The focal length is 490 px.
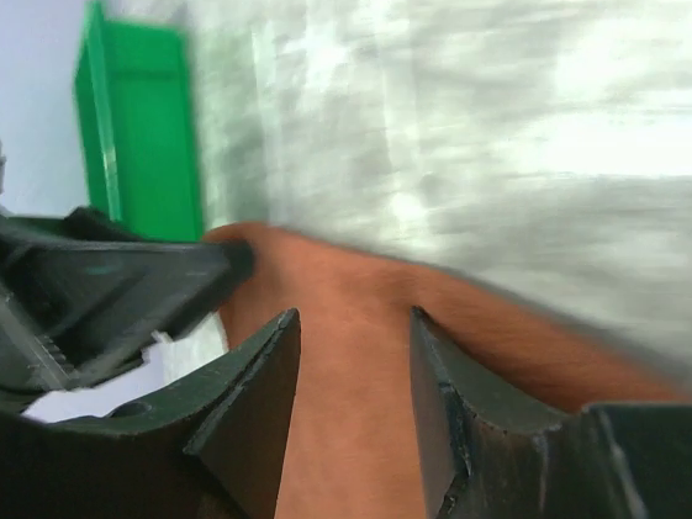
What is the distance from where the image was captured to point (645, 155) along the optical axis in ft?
0.293

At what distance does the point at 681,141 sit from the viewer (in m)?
0.083

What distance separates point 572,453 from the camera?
0.121 ft

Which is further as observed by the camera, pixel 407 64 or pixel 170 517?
pixel 407 64

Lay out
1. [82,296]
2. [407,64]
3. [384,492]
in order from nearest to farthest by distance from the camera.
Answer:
[407,64] < [384,492] < [82,296]

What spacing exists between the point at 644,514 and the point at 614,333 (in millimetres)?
80

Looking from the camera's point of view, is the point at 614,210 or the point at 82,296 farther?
the point at 82,296

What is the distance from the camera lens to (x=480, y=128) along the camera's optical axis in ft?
0.411

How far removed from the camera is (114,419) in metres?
0.070

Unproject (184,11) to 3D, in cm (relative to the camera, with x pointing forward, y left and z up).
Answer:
(36.4, 12.0, 18.4)

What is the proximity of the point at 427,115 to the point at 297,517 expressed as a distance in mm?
206

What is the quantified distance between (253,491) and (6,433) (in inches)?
2.61

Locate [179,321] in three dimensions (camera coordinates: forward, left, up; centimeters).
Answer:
(28.2, 9.5, -3.5)

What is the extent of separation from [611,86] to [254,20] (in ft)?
0.669

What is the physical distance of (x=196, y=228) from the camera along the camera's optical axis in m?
0.393

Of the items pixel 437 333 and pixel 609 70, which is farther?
pixel 437 333

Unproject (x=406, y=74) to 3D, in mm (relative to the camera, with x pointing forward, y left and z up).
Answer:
(149, -19, 57)

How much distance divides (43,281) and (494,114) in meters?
0.209

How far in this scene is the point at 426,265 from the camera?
151 millimetres

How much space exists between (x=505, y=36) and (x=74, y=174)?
0.685 metres

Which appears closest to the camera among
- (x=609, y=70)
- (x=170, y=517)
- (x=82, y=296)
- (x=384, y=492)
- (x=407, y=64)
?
(x=170, y=517)

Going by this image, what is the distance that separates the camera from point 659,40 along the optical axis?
0.278 feet

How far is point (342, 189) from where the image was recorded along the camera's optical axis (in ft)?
0.629
